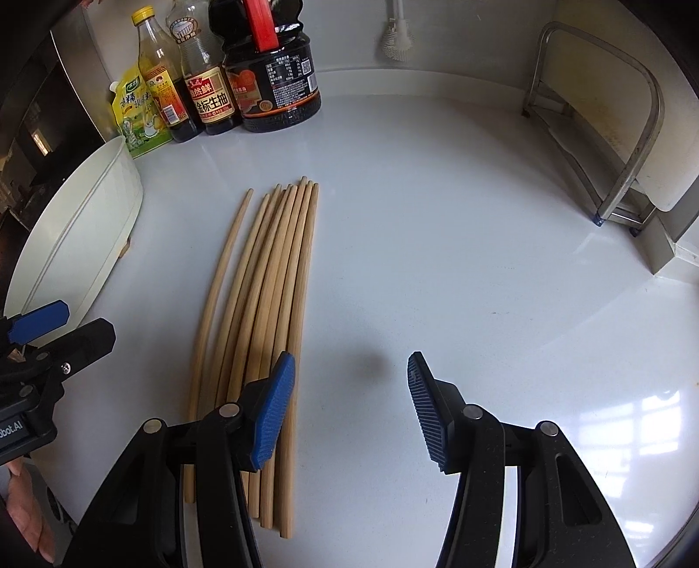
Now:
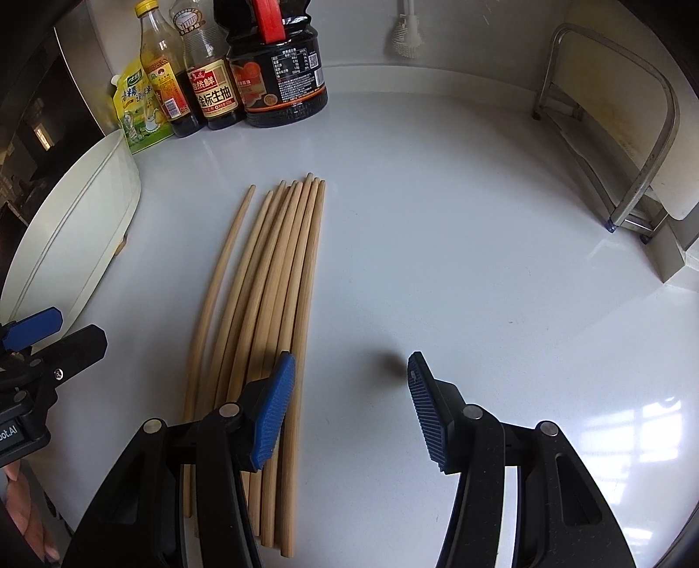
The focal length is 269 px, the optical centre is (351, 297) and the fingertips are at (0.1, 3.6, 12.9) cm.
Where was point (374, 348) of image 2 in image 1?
[370, 346]
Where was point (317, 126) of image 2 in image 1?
[312, 129]
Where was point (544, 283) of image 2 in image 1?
[533, 279]
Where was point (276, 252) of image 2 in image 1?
[273, 252]
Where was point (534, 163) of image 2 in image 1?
[523, 161]
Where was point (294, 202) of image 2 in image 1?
[289, 204]
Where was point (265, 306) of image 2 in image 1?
[262, 306]
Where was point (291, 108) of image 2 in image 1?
[286, 113]
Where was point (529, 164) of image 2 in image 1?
[517, 162]
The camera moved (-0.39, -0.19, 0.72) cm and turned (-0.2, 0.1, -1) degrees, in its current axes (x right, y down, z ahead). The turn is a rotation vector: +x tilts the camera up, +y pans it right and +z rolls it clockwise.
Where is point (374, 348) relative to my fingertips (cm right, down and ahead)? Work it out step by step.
In image 1: (370, 346)
Lens distortion: small
Without the rotation = (370, 346) rotated by (0.2, -0.1, 1) degrees = (369, 345)
Shift in x = 369 − 374 = -5 px, too small to triangulate
Depth by eye ≈ 13.2 cm
Right of the camera = (x − centre x) × depth ÷ focal length = (374 − 351) × 13.2 ÷ 269 = 1.1 cm
Down from the camera = (y − centre y) × depth ÷ focal length = (348 − 297) × 13.2 ÷ 269 = 2.5 cm
From the fingertips = (right, down, depth) − fingertips = (1.1, 2.5, 13.2) − (0.1, 3.6, 12.9) = (1.0, -1.1, 0.3) cm
Between the fingers? maybe
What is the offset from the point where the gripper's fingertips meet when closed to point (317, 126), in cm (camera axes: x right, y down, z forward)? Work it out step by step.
In image 1: (312, 129)
Lens distortion: too large to triangulate
Depth by eye ≈ 23.6 cm
Right of the camera ≈ -3.5 cm
Down from the camera ≈ -17.8 cm
From the fingertips = (right, down, depth) − fingertips = (-3.5, -17.8, 23.6) − (0.1, 3.6, 12.9) = (-3.6, -21.4, 10.7) cm
Between the fingers? no
